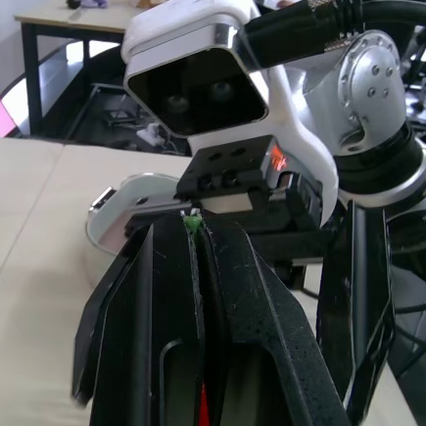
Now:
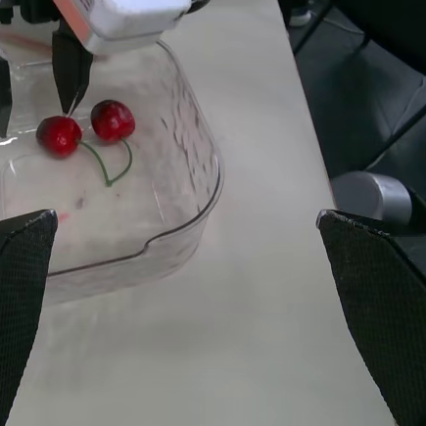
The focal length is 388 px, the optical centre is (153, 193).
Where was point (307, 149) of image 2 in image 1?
out of view
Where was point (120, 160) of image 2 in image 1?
out of view
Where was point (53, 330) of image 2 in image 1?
out of view
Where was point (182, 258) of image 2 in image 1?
out of view
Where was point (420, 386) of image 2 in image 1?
on the gripper
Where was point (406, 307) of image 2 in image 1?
on the gripper
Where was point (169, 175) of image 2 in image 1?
out of view
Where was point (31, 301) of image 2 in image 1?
on the gripper
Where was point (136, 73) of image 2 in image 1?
hidden
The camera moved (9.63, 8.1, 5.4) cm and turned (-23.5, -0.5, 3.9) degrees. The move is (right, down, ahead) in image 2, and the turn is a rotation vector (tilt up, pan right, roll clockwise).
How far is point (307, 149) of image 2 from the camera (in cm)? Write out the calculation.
Match in image 1: out of view, so can't triangulate
Depth by eye ≈ 30.1 cm
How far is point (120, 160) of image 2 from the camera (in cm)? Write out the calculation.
Match in image 1: out of view, so can't triangulate
Depth by eye ≈ 28.3 cm
